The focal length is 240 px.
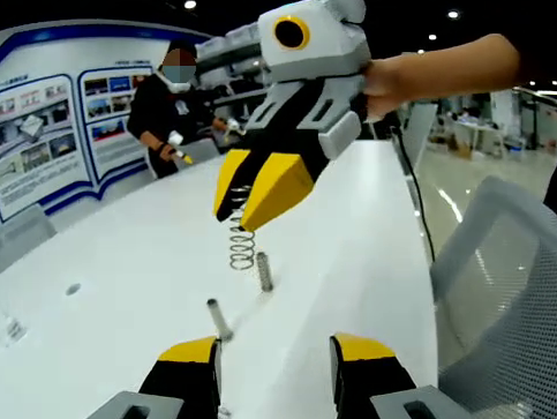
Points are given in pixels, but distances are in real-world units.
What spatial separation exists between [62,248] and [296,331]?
76.0 centimetres

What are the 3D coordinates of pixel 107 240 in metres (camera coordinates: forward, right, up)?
(0.553, -0.471, -0.079)

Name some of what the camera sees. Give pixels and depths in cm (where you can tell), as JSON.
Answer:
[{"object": "held spring", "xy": [240, 248]}, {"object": "pin", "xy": [266, 269], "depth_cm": 31.1}, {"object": "mesh chair", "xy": [516, 322]}]

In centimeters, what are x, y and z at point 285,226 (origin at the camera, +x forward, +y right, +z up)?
(49.9, 1.4, -3.5)

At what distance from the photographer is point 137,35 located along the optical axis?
6.134 feet

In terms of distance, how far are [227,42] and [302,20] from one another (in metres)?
2.639

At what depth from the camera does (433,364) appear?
0.561 feet

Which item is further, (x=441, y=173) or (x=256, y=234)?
(x=441, y=173)

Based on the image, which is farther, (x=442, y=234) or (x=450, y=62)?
(x=442, y=234)

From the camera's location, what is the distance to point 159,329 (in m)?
0.262

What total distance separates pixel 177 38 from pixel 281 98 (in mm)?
3340

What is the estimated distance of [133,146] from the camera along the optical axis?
6.978 ft

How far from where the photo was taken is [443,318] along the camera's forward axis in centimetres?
24.7

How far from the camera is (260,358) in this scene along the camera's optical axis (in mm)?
220

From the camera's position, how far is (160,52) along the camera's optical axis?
7.310ft

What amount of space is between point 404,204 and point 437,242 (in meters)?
1.453

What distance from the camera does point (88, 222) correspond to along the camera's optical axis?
2.450ft

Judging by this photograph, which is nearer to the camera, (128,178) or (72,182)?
(72,182)
